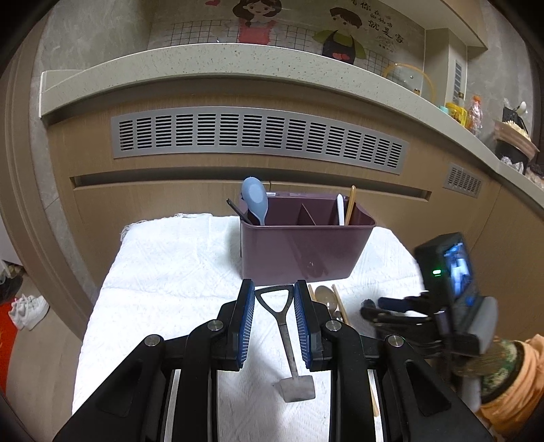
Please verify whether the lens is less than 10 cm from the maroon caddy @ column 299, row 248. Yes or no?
No
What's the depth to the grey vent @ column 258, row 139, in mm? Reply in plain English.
The z-distance from the camera to the grey vent @ column 258, row 139 is 326 mm.
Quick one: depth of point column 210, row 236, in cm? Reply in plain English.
From the viewpoint of this photo, point column 210, row 236 is 36.5 cm away.
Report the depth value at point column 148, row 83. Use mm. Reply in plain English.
From the viewpoint of this photo, point column 148, row 83 is 228 mm away.
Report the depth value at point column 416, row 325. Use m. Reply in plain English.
In this image, the depth of point column 416, row 325 is roughly 0.156 m.
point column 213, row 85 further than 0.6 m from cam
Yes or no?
No
